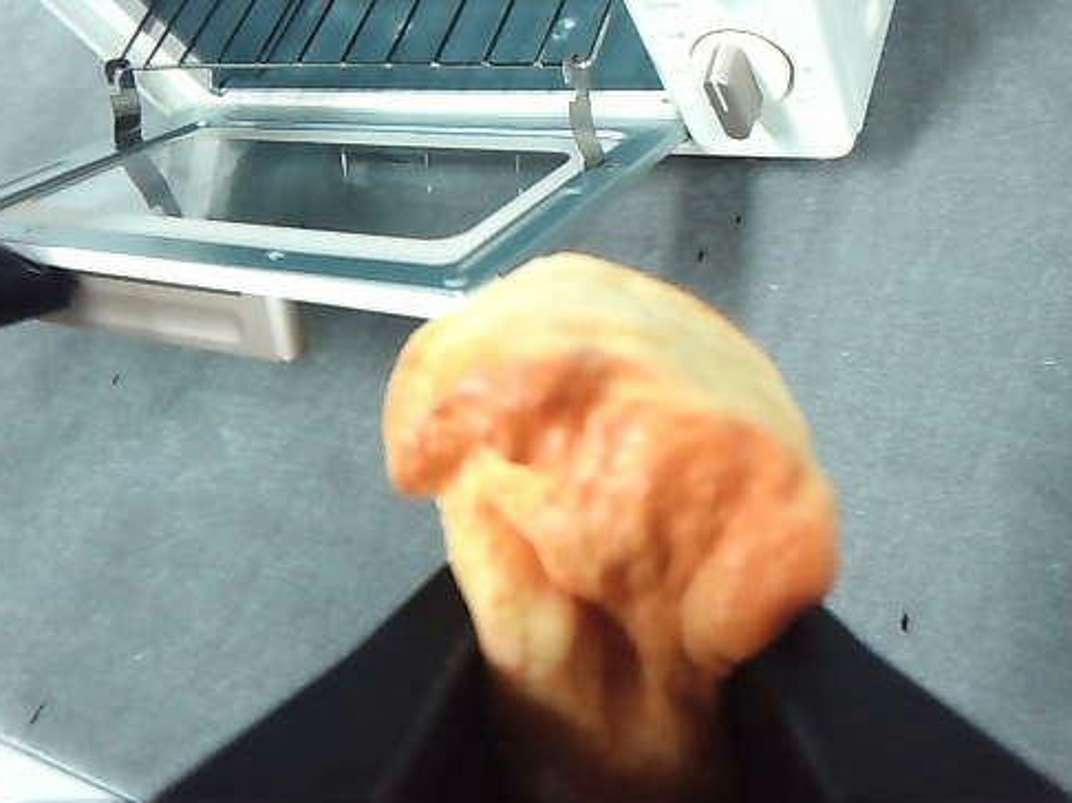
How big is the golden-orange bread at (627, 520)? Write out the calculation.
True size ~ 4.9 cm
Edge pixels: (522, 269), (727, 757)
Apparent size = sqrt((727 - 522)**2 + (757 - 269)**2) = 529 px
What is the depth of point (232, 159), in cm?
54.7
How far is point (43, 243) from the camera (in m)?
0.334
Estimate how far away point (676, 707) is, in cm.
8.4
